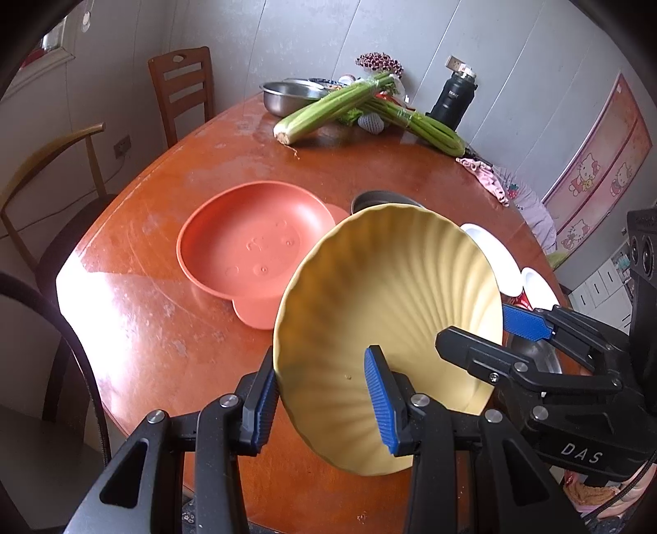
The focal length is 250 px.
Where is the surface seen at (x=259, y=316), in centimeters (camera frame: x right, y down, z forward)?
(-4.5, 2.0, 16.8)

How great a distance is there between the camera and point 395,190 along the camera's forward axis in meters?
0.37

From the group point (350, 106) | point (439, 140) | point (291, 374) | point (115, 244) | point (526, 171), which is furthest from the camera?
point (526, 171)

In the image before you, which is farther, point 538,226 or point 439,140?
point 538,226

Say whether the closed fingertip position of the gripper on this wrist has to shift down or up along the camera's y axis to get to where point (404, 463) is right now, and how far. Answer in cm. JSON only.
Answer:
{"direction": "down", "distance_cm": 5.5}

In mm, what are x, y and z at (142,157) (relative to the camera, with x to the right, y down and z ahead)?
(-919, -648, 891)

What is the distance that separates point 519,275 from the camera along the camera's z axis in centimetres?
25.2

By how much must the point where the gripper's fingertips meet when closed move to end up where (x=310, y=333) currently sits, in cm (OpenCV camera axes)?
(-0.7, -1.3, -1.2)

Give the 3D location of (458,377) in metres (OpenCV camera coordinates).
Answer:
(0.085, 0.058, 0.138)

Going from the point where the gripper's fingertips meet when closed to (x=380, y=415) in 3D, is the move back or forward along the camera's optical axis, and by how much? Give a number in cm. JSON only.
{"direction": "back", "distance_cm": 4.6}

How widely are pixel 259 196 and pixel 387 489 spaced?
0.30 metres

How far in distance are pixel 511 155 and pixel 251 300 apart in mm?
1607

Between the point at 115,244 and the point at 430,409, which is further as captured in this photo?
the point at 115,244

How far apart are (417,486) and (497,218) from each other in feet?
1.94

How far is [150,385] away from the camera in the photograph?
0.14 m

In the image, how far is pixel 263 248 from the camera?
231 mm

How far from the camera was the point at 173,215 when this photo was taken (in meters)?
0.23

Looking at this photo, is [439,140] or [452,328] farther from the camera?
[439,140]

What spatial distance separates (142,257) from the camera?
0.19m

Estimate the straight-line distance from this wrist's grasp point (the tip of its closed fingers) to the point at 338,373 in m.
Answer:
0.01

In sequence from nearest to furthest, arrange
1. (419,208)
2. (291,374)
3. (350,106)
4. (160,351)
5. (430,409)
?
(430,409)
(291,374)
(419,208)
(160,351)
(350,106)

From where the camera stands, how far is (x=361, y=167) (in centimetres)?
38.8

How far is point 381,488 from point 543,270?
0.56 m

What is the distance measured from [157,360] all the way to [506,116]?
159.1 cm

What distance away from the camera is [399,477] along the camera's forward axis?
0.480ft

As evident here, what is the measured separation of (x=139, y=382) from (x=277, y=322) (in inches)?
5.25

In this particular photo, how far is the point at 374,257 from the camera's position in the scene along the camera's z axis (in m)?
0.14
